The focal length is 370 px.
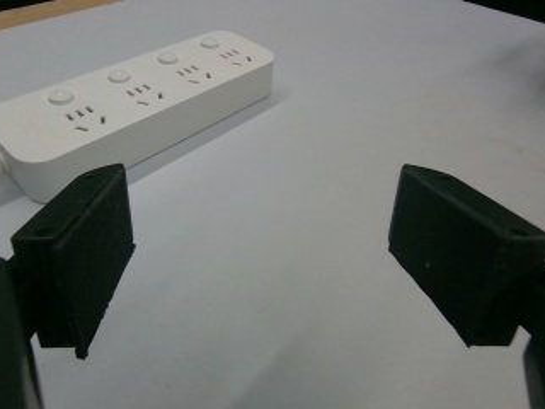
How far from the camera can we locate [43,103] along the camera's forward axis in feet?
0.70

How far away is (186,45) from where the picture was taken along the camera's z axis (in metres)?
0.29

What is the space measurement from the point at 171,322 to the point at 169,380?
1.00 inches

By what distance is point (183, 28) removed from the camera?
38.4 centimetres

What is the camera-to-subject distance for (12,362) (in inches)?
1.87

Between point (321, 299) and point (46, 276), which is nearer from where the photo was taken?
point (46, 276)

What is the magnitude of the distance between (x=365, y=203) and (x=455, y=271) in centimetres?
15.0

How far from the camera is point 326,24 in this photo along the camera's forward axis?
0.43m

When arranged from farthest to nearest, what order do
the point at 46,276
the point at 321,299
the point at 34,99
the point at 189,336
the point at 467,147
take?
the point at 467,147 > the point at 34,99 > the point at 321,299 > the point at 189,336 > the point at 46,276

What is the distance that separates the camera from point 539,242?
0.07 meters

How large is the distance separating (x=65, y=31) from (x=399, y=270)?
371 mm

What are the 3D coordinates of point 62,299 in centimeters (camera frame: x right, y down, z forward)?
(-4.2, 1.9, 6.9)

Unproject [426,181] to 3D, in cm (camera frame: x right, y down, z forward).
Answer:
(3.9, -0.6, 9.8)

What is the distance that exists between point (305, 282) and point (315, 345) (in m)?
0.03

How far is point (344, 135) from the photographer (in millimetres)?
285

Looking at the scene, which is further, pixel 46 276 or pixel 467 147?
pixel 467 147

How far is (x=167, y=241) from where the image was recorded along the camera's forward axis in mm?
197

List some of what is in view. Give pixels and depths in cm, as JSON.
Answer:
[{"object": "strip", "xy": [131, 103], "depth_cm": 22.4}]
